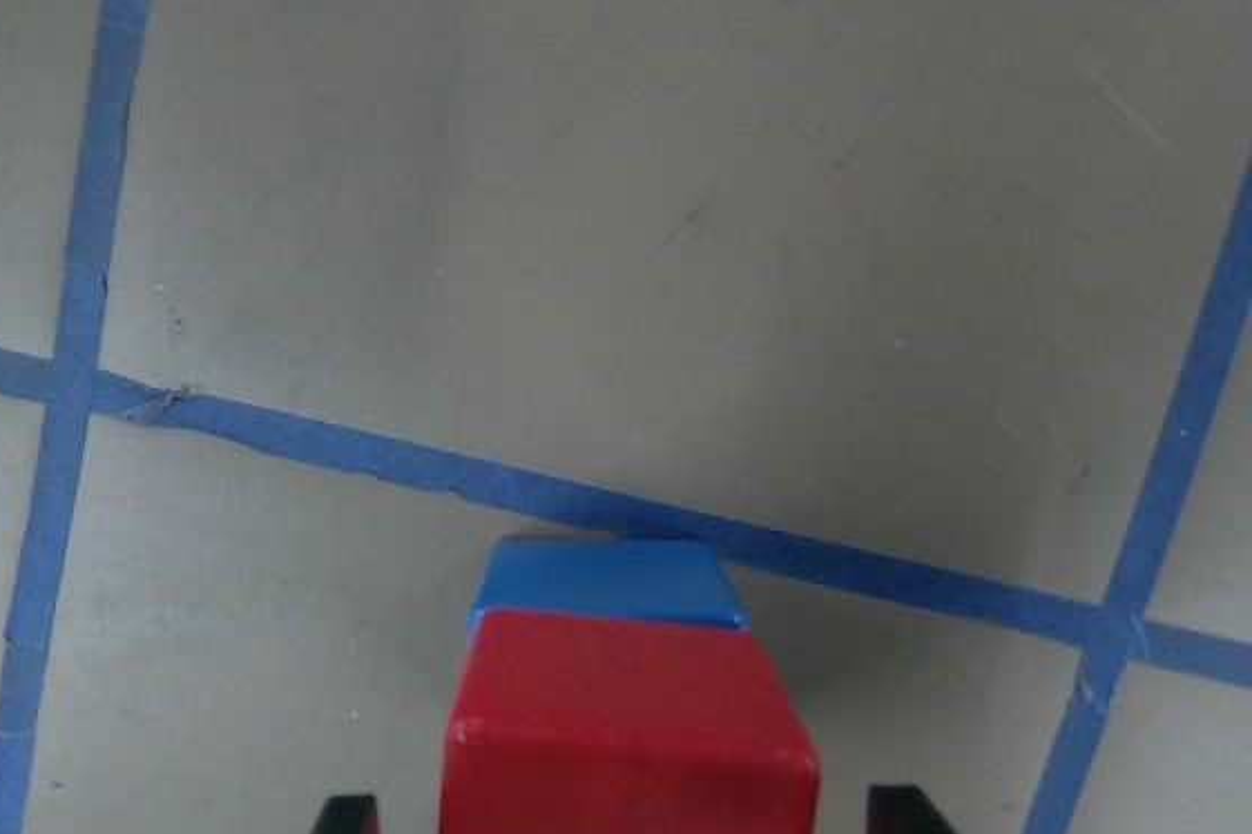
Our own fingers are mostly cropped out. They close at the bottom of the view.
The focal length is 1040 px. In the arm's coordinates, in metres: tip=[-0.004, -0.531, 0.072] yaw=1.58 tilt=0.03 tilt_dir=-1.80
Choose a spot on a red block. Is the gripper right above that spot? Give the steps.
Red block: at (634, 772)
Going straight down, the gripper lands at: (618, 832)
Error right in the image ~ 0.001 m
Error up in the image ~ 0.019 m
Image right, in the arm's axes = (cos(yaw), sin(yaw)) = (cos(1.58), sin(1.58)) = (-0.009, 1.000)
Image up, in the arm's axes = (-sin(yaw), cos(yaw)) = (-1.000, -0.009)
Move = error right * image right + error up * image up = 0.001 * (-0.009, 1.000) + 0.019 * (-1.000, -0.009) = (-0.019, 0.001) m
Target = tip + move = (-0.004, -0.531) + (-0.019, 0.001) = (-0.023, -0.530) m
Distance to move = sqrt((-0.019)**2 + 0.001**2) = 0.019 m
Lined up (within 0.02 m)? 0.019 < 0.02, so yes
